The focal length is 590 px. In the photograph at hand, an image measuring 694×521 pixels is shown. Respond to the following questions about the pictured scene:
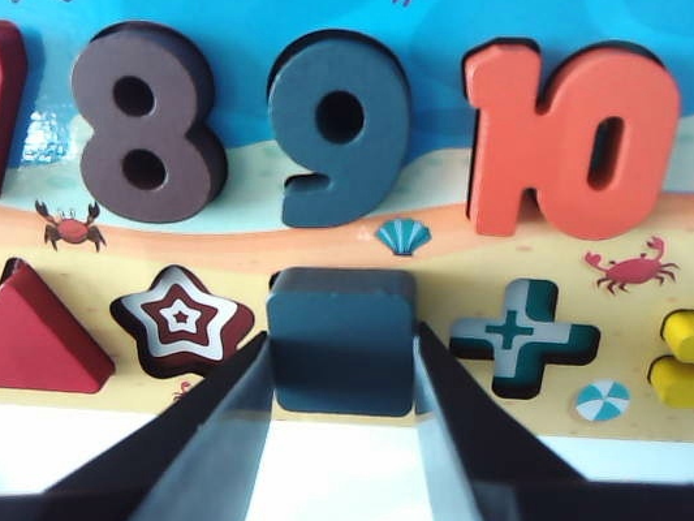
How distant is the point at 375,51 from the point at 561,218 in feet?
0.16

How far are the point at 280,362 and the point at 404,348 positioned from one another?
1.07 inches

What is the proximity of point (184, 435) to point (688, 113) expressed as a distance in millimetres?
106

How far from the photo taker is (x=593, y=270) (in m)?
0.13

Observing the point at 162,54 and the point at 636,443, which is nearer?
the point at 162,54

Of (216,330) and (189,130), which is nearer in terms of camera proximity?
(189,130)

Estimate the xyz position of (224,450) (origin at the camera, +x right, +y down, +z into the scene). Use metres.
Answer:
(-0.018, 0.028, 0.089)

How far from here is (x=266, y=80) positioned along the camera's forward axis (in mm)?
116

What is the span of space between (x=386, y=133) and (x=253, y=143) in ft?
0.09

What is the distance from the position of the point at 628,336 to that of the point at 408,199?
62mm

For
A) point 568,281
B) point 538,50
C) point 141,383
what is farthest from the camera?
point 141,383

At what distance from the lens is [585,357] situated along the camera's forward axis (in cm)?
14.3

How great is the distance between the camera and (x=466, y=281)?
5.25 inches

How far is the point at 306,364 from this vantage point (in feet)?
0.43

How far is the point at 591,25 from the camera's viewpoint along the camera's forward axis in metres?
0.10

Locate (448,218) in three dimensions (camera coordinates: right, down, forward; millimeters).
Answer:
(22, -9, 126)

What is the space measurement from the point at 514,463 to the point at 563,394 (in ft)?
0.29

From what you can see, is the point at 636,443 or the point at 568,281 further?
the point at 636,443

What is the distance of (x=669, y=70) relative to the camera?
108 mm

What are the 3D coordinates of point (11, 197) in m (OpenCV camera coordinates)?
(-0.073, -0.014, 0.133)

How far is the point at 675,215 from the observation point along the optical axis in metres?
0.12

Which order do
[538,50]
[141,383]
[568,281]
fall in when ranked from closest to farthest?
1. [538,50]
2. [568,281]
3. [141,383]

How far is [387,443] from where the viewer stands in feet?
0.53
